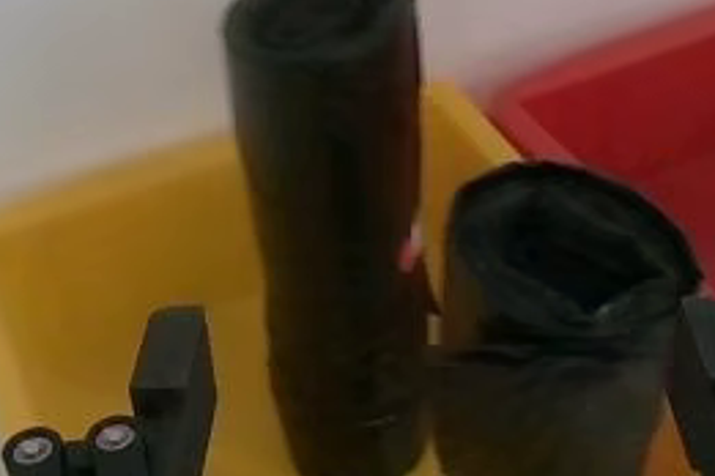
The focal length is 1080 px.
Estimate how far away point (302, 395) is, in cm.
31.8
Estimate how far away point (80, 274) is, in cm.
36.0
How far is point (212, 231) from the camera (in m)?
0.37
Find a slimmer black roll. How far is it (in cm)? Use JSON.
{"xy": [321, 42], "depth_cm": 25.3}
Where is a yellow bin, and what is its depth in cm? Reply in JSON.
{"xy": [67, 269], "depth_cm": 35.7}
